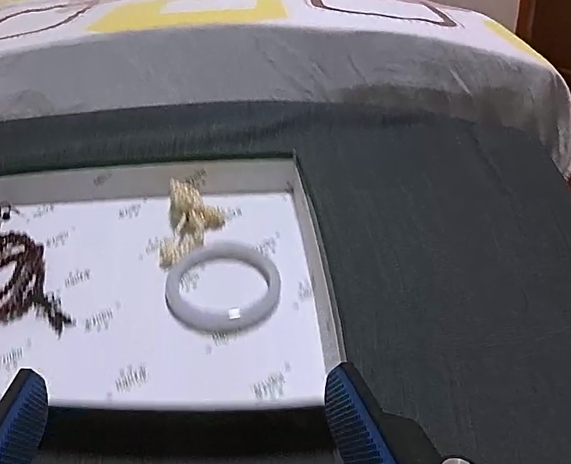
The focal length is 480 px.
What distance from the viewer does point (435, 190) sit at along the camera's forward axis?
16.11 inches

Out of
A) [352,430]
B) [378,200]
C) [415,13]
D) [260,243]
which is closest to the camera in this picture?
[352,430]

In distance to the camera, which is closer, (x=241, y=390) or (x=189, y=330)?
(x=241, y=390)

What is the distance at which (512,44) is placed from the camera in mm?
582

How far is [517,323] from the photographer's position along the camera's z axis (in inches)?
11.25

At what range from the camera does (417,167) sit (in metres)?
0.44

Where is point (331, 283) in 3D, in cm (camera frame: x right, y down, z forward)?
(2.5, 2.7, 26.0)

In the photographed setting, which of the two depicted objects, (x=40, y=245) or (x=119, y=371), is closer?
(x=119, y=371)

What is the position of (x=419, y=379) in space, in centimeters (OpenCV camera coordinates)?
(7.7, 7.9, 25.0)

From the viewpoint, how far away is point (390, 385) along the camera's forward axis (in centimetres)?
24.7

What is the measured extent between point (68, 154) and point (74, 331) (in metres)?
0.25

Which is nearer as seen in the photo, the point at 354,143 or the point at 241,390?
the point at 241,390

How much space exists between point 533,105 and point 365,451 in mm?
603

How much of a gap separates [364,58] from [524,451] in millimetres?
447

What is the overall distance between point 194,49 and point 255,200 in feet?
0.84

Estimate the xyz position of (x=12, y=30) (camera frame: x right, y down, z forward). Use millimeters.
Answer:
(-418, -334, 627)

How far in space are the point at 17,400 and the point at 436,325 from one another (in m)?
0.25

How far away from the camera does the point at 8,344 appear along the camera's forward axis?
0.804 ft

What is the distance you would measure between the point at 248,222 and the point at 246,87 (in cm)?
25.4

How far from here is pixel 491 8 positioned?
1853mm

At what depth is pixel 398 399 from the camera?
0.785 ft

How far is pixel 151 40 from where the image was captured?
517mm

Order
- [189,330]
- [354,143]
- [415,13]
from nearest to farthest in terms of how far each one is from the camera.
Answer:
[189,330] → [354,143] → [415,13]
